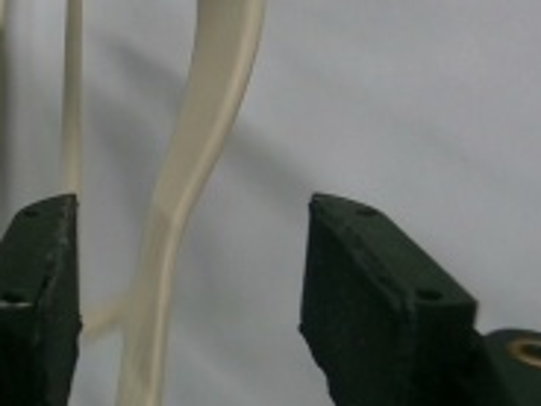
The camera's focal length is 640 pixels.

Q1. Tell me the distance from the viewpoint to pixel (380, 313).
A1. Approx. 81 mm

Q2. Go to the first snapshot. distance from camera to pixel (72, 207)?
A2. Approx. 105 mm

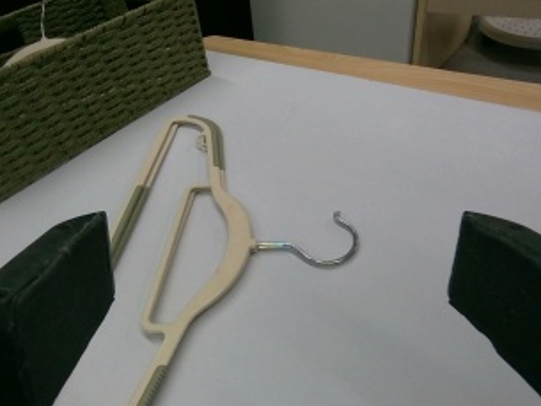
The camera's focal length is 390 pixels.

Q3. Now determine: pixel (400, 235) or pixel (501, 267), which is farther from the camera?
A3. Pixel (400, 235)

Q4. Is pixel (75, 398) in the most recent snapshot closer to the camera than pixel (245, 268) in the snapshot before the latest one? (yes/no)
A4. No

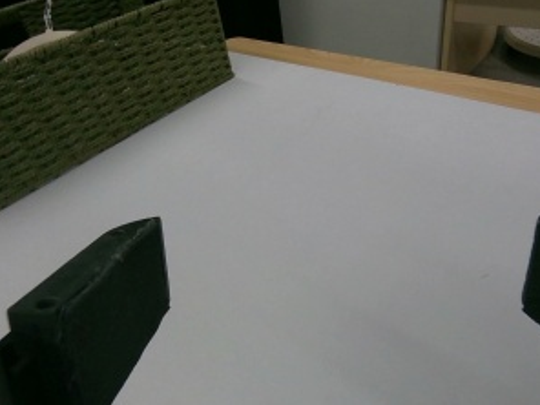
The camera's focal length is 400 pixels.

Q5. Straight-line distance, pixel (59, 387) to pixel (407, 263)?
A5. Approx. 244 mm

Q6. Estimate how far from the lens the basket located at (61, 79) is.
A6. Approx. 414 mm

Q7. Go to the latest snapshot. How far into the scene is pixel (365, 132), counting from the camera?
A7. Approx. 404 mm

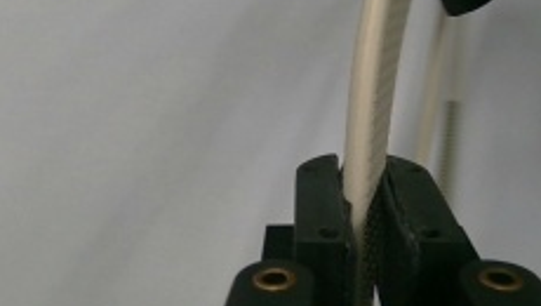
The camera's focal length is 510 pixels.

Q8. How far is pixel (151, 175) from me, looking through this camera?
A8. Approx. 238 mm

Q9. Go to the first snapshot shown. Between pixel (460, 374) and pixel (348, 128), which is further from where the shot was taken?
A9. Pixel (348, 128)

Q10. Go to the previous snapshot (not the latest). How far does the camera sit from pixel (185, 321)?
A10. Approx. 272 mm

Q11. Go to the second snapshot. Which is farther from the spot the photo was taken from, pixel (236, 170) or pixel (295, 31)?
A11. Pixel (295, 31)

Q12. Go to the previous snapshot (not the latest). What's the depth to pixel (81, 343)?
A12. Approx. 66 mm

